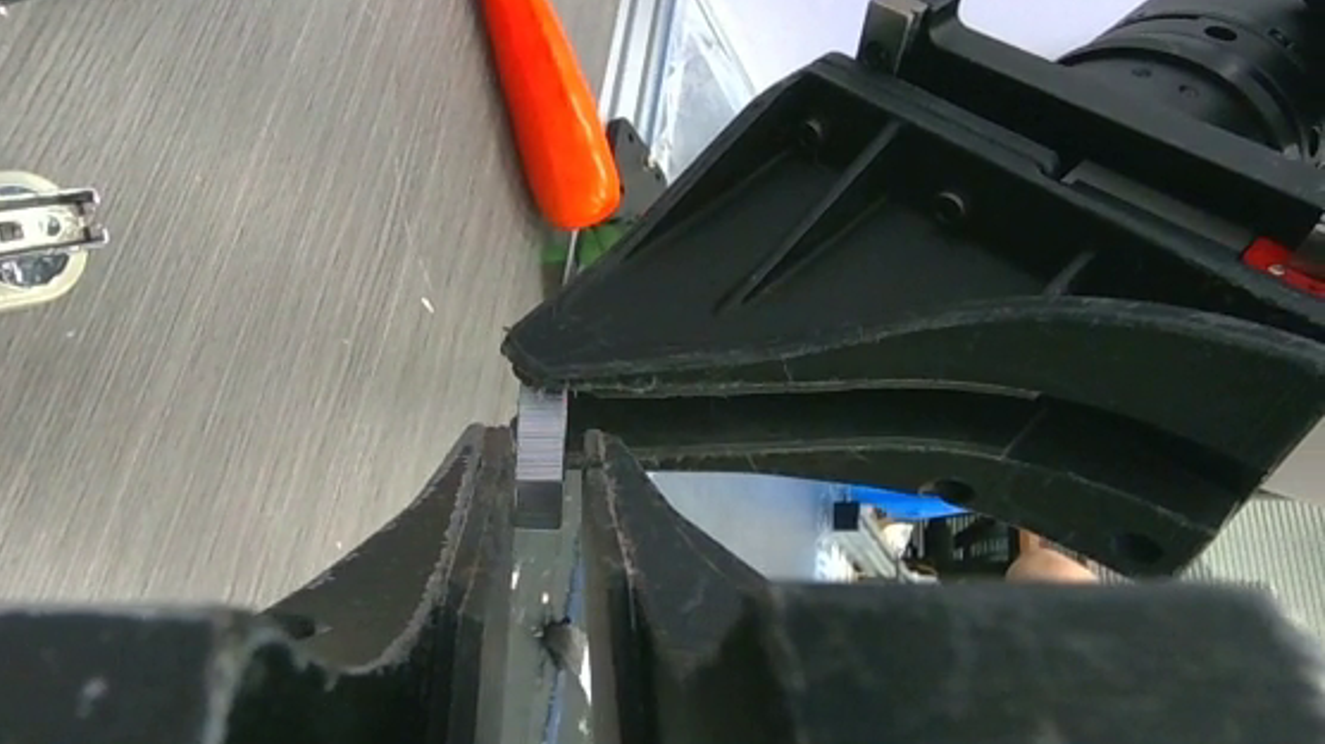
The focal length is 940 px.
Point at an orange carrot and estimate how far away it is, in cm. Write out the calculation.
Position in the image: (554, 113)
Edges: (497, 63), (568, 41)
Span in the image = √((568 − 497)² + (63 − 41)²) = 74 px
Real span ≈ 3.7 cm
Depth = focal length × real span ÷ span in the image = 940 × 3.7 ÷ 74 = 47.0 cm
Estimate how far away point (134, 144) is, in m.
0.290
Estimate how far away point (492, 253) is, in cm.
45.4
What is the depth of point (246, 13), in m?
0.335
